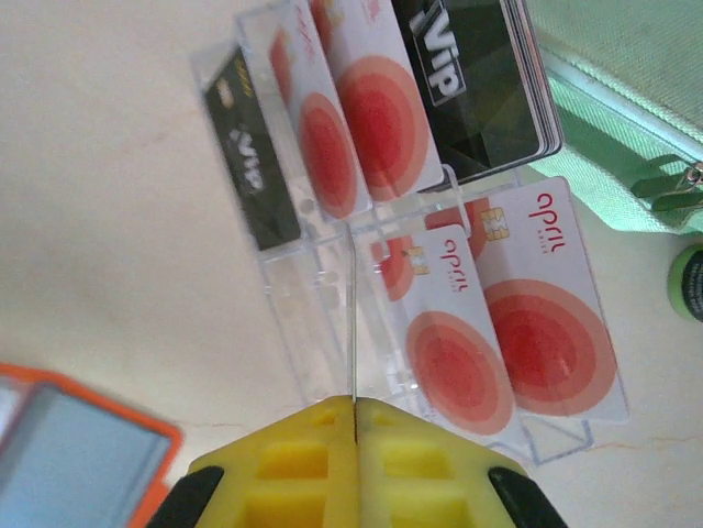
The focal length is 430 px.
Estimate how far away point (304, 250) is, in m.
0.233
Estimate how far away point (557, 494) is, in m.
0.263
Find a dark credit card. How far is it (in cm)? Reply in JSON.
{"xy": [231, 98], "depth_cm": 19.9}
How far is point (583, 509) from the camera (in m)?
0.266
